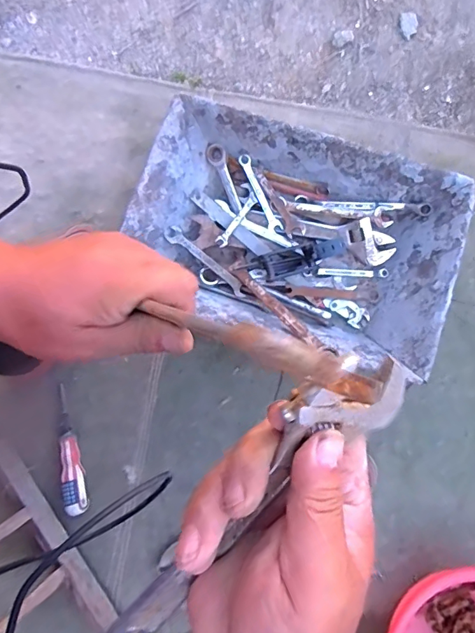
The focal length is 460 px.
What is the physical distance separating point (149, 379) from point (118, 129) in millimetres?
440

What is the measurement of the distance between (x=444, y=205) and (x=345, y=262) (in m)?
0.18

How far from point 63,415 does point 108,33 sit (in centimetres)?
68.5

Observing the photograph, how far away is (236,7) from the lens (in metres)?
0.80

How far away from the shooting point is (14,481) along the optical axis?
73.8 cm

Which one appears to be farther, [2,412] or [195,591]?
[2,412]

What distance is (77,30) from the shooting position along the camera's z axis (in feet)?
2.73

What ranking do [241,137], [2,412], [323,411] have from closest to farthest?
[323,411] → [241,137] → [2,412]

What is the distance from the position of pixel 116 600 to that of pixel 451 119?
3.115 ft

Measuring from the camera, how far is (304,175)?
2.405ft

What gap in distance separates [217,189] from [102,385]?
0.37m

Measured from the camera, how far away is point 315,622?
0.19 meters

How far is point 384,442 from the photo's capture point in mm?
727

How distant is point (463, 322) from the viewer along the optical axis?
0.72m

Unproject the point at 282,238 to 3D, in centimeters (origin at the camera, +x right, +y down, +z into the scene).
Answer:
(7.5, -13.0, 73.3)

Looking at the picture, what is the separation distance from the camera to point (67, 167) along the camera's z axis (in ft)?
2.67

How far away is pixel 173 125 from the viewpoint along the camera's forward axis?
2.267 ft

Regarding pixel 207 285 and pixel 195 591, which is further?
pixel 207 285

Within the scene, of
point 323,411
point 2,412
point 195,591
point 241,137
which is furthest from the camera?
point 2,412

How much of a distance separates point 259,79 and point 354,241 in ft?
1.16

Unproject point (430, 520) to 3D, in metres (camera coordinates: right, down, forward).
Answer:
(0.289, 0.300, 0.687)

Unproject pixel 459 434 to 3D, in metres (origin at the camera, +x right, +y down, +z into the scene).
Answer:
(0.347, 0.182, 0.702)

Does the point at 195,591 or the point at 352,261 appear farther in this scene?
the point at 352,261
